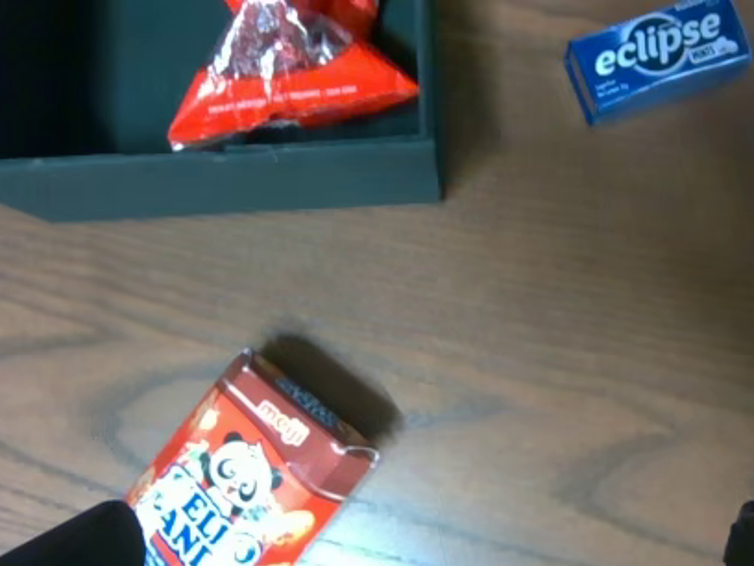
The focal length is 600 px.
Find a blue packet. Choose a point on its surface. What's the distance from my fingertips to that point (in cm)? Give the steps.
Where the fingertips would meet: pixel (431, 550), depth: about 9.5 cm
Blue packet: pixel (662, 56), depth: about 27.5 cm
Forward = object depth - fingertip depth = 27.5 - 9.5 = 18.0 cm
Right of the fingertips: about 10.6 cm
Down from the fingertips: about -16.1 cm
Total distance = sqrt(forward^2 + right^2 + down^2) = sqrt(18.0^2 + 10.6^2 + (-16.1)^2) = 26.4 cm
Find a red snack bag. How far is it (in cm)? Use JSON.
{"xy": [292, 74], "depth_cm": 25.2}
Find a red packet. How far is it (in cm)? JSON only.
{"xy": [263, 463], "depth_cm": 24.6}
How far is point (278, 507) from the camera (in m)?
0.24
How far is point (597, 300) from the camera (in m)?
0.29
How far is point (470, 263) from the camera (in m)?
0.29
